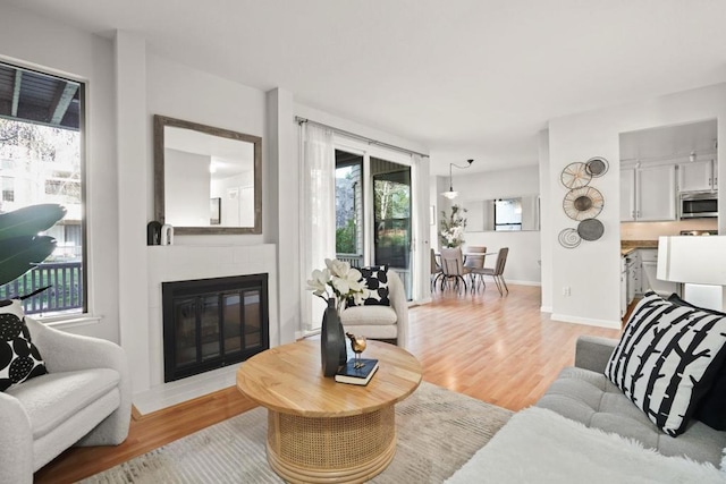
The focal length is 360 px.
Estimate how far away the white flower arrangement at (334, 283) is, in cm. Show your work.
Edge pixels: (313, 270), (367, 298)
Physical size ≈ 32.8 cm
Size in pixels = √((367 − 313)² + (298 − 270)²) = 61 px
Depth = focal length × physical size ÷ size in pixels = 360 × 32.8 ÷ 61 = 193.6 cm
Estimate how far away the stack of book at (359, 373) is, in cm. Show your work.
Edge pixels: (335, 380), (377, 360)
Physical size ≈ 22.9 cm
Size in pixels = √((377 − 335)² + (380 − 360)²) = 47 px
Depth = focal length × physical size ÷ size in pixels = 360 × 22.9 ÷ 47 = 175.4 cm
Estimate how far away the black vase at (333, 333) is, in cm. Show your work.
Edge pixels: (330, 297), (333, 377)
Physical size ≈ 39.8 cm
Size in pixels = √((333 − 330)² + (377 − 297)²) = 80 px
Depth = focal length × physical size ÷ size in pixels = 360 × 39.8 ÷ 80 = 179.1 cm
